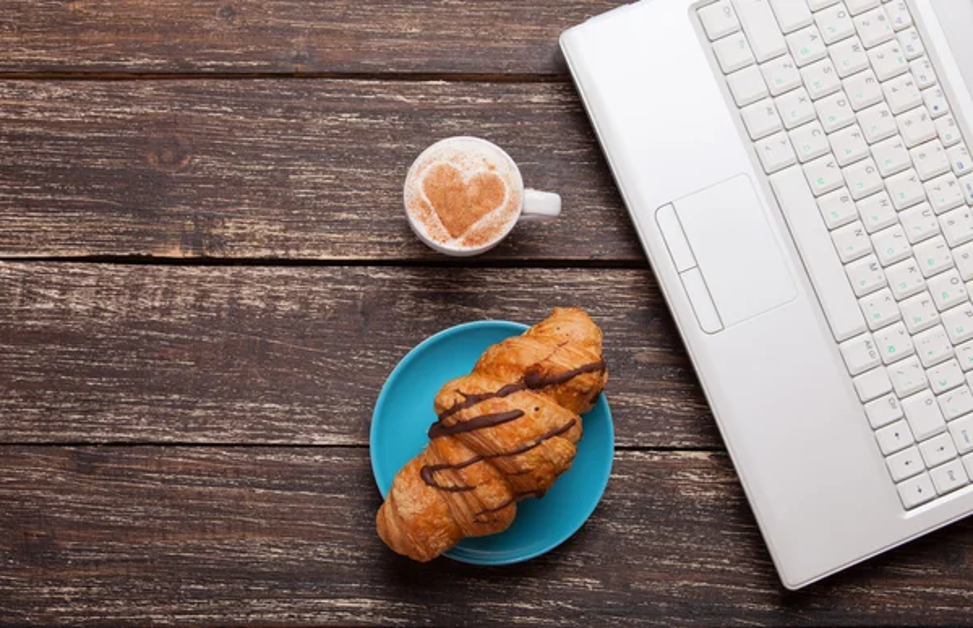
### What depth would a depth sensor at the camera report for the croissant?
The croissant sits about 0.756m away.

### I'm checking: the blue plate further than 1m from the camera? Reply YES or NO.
NO.

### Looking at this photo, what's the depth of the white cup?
0.808m.

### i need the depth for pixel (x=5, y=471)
Depth: 0.828m.

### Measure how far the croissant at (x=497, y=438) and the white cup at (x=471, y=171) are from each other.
My estimate is 0.154m.

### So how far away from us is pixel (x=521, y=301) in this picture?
Pixel (x=521, y=301) sits about 0.839m away.

